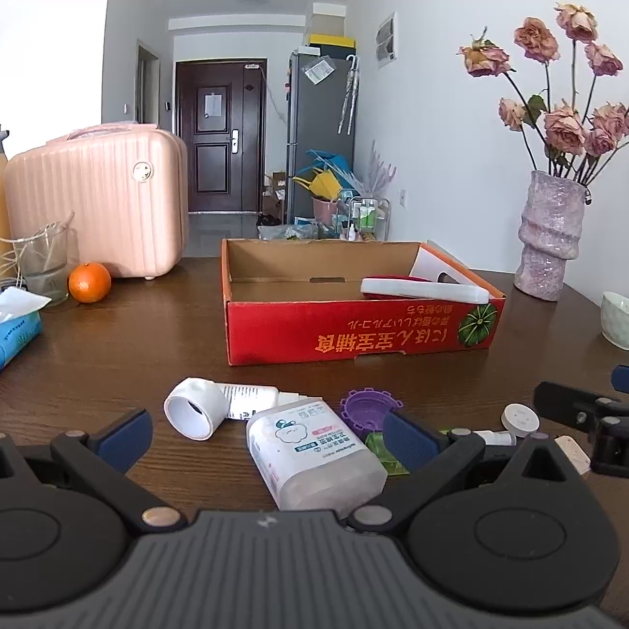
If the arm is centered on the white tape roll at 196,407 and needs to be centered on the orange fruit at 89,280, does it move left or right in the camera view? left
Which direction should the white tape roll at 196,407 be nudged, right or left, to bring it sideways toward the orange fruit at 89,280 in the picture? left
If depth is the z coordinate along the optical axis, pointing away from the lens, is the depth of the white tape roll at 196,407 higher than that of the orange fruit at 89,280? no
If depth keying removed only the more distant of the orange fruit at 89,280 and the white tape roll at 196,407, would the white tape roll at 196,407 stay in the picture? yes
Rotating the picture 90 degrees counterclockwise, which would sit farther right, the white tape roll at 196,407 or the orange fruit at 89,280? the white tape roll
